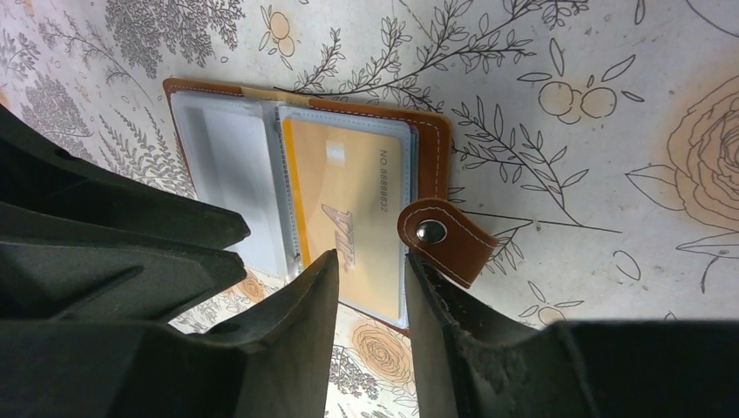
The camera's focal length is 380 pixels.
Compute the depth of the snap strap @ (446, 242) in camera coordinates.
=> About 13.4 cm from the camera.
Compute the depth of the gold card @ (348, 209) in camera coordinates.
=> About 15.4 cm from the camera.
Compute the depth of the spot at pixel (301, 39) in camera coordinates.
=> About 14.3 cm from the camera.
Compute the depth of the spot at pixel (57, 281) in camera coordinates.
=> About 12.8 cm from the camera.
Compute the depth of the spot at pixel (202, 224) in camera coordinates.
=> About 17.0 cm from the camera.
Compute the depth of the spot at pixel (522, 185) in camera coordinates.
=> About 12.0 cm from the camera.
